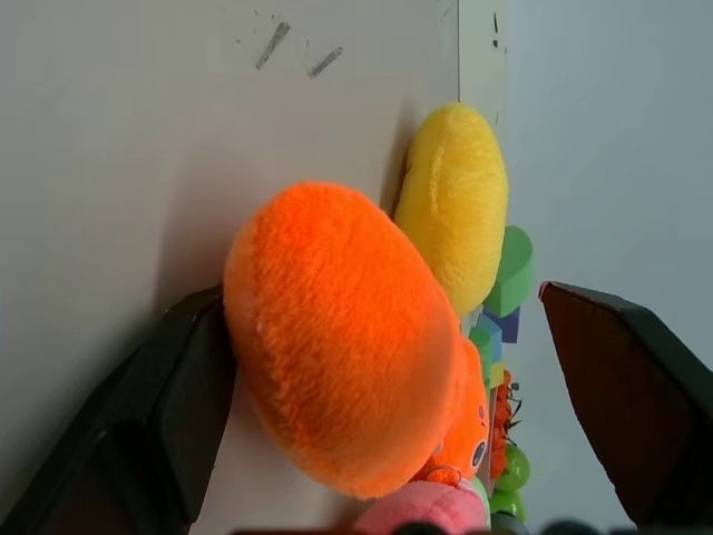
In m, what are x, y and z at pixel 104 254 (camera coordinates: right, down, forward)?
(-0.043, -0.002, 0.074)

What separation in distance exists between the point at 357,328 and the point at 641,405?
1.89 inches

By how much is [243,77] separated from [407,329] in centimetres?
7.1

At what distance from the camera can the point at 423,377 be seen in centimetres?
9.1

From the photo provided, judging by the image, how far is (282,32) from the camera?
0.12 metres

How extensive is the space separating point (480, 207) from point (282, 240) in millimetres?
135

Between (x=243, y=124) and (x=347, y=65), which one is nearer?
(x=243, y=124)

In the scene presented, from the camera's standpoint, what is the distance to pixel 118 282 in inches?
2.97

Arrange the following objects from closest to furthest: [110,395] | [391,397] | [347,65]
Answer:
[110,395] → [391,397] → [347,65]

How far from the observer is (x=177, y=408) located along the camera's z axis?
63 mm

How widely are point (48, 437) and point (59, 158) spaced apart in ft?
0.14

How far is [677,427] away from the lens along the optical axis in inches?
2.44

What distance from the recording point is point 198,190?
0.09 m

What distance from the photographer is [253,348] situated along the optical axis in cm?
7.5

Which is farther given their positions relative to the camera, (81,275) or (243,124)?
(243,124)

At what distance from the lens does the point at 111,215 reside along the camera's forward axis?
0.246ft

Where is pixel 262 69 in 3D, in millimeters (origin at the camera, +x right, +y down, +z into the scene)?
(-24, -51, 110)

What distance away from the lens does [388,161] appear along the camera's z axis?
0.20m

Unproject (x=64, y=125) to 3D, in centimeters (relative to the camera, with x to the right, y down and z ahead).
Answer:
(-4.5, -2.2, 6.8)

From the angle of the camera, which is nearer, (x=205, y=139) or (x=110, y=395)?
(x=110, y=395)

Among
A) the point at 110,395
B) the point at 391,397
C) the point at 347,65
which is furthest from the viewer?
the point at 347,65

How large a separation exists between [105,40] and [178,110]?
17 mm
